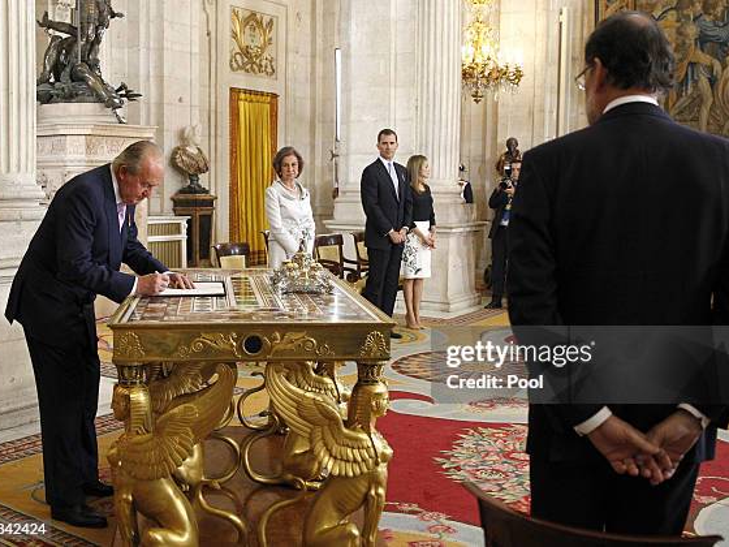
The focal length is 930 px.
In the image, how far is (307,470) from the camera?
168 inches

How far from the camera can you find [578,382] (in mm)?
2185

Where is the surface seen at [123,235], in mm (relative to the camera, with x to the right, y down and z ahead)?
(-1078, -171, 4135)

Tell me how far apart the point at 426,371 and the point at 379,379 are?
3812 mm

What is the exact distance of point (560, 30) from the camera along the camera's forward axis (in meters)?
13.7

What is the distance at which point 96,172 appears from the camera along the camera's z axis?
3.96m

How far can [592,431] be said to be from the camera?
6.97 feet

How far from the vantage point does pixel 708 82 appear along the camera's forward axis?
12.9 metres

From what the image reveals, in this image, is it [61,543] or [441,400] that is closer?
[61,543]

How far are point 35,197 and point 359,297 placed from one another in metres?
2.54

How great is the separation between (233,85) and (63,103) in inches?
241

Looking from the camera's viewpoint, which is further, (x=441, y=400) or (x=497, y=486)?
(x=441, y=400)

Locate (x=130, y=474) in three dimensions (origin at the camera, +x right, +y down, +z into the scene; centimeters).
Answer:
(-84, 72, 334)

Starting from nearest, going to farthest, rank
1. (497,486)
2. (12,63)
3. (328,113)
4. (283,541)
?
(283,541), (497,486), (12,63), (328,113)

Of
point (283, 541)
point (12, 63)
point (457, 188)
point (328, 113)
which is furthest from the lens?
point (328, 113)

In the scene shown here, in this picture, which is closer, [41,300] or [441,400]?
[41,300]

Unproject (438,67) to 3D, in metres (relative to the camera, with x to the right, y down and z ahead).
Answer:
(0.82, -2.29, 10.30)

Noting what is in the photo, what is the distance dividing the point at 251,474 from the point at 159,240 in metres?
8.63

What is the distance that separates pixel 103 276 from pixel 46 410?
713 millimetres

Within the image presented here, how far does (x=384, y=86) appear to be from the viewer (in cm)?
1053

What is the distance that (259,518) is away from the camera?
3.79 meters

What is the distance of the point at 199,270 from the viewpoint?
5112 mm

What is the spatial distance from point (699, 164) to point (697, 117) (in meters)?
11.7
